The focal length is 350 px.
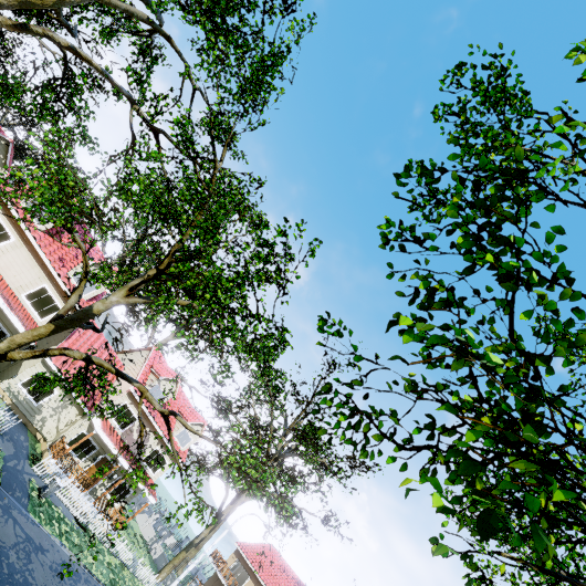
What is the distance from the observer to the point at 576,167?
5.76 m

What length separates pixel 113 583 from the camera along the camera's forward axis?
21987 millimetres

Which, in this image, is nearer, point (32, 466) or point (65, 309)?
point (65, 309)

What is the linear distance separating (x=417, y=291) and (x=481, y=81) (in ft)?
39.8

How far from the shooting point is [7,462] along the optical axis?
61.3ft

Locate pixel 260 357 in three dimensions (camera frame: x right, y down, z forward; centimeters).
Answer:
(-90, 183, 1029)

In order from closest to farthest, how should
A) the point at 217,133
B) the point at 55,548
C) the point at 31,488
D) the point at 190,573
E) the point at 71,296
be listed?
the point at 217,133 → the point at 71,296 → the point at 55,548 → the point at 31,488 → the point at 190,573

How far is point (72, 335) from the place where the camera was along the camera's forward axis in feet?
85.4

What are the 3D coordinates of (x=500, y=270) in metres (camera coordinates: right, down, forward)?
(1.61, -0.18, 2.68)

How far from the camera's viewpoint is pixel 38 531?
57.6 feet

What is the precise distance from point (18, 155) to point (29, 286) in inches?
1707

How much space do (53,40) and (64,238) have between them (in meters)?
11.4

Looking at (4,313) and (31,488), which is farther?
(4,313)

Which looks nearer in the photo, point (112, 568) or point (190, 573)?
point (112, 568)

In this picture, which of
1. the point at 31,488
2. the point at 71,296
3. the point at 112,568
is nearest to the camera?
the point at 71,296

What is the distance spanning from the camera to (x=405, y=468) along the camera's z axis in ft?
10.6

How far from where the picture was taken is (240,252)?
26.4 ft

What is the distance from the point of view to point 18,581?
13675mm

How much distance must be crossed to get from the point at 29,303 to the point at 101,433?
31.5 feet

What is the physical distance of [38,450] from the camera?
23714 mm

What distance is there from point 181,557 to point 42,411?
57.2 ft

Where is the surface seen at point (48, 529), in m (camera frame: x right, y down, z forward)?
(-12.17, 11.74, 18.68)

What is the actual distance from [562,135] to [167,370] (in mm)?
29212
